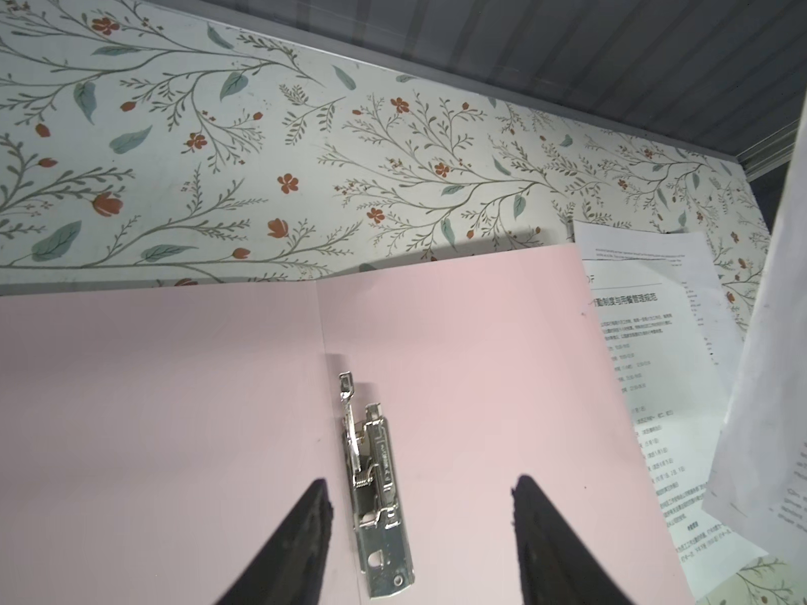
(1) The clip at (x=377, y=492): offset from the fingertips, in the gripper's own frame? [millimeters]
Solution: Left 27 mm, down 118 mm, forward 88 mm
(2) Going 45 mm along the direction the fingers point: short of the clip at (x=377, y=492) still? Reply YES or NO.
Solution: YES
